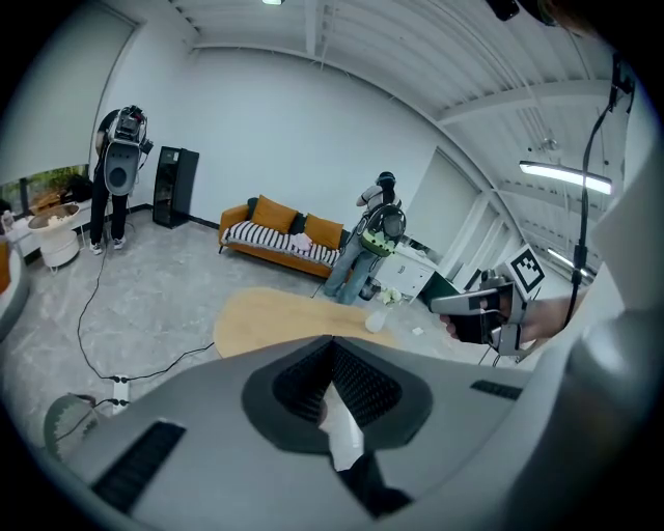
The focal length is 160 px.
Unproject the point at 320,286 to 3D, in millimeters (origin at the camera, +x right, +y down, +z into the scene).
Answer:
(-130, 287, 1886)

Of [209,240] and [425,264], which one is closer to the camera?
[209,240]

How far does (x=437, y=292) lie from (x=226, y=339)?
3.12 m

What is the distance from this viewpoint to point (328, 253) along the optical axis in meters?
1.90

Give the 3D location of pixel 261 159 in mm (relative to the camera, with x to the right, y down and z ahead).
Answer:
(-867, -1315, 1676)

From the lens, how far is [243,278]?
4.753ft

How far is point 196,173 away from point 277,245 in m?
1.67

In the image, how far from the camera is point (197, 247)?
1.50 m

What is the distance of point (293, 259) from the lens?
165.4 cm

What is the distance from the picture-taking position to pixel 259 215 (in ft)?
5.92

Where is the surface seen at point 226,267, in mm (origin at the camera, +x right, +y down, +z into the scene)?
(-1089, 41, 1469)

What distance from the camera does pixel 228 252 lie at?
5.568ft

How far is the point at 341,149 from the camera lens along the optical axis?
1.74 m

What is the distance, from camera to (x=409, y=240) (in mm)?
2620

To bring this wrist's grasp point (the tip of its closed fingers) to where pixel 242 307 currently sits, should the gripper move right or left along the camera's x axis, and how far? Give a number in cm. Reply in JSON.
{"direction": "left", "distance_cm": 41.7}

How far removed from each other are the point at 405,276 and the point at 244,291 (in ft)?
7.13

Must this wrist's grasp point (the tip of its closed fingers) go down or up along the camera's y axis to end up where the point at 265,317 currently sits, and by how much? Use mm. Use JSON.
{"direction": "down", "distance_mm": 198}

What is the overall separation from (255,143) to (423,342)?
3.30 metres

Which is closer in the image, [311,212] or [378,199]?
[378,199]

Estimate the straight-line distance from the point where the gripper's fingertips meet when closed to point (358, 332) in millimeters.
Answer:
803

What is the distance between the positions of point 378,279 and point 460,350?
68.76 inches

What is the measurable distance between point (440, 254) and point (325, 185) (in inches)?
107.65

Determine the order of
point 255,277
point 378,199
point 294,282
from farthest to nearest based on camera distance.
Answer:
point 294,282 → point 255,277 → point 378,199

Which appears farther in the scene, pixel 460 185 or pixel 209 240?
pixel 460 185

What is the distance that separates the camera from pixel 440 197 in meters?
2.31

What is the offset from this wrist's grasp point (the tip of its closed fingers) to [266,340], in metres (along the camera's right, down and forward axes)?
(-0.269, 0.261, 0.461)

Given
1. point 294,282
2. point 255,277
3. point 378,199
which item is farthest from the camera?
point 294,282
